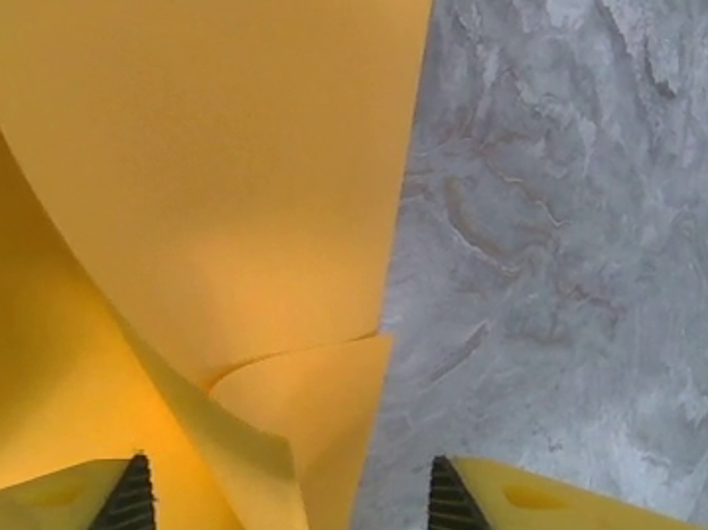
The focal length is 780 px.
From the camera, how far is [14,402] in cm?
10.3

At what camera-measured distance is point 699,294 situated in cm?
36.0

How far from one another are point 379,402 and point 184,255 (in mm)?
75

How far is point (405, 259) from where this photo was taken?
0.558ft

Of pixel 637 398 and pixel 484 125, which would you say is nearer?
pixel 484 125

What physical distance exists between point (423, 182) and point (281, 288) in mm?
45

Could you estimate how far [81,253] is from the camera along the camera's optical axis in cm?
10.4

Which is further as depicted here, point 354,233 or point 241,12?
point 354,233

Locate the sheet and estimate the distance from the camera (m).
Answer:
(172, 89), 0.107 m

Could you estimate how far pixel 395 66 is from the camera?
0.144 meters

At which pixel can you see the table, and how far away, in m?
(626, 129), 0.244 m

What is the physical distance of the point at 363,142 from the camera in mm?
144

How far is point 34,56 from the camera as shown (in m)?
0.090

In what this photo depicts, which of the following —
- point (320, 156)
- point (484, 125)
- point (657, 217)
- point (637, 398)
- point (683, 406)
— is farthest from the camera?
point (683, 406)

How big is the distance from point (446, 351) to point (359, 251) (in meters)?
0.054

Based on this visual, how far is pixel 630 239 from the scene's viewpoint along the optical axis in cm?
27.4

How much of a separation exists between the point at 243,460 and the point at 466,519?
5.6 cm

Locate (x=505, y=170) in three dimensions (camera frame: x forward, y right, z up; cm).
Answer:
(19.3, 3.7, 2.3)

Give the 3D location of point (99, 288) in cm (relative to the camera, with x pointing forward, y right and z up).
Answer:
(10.8, -3.6, -0.3)
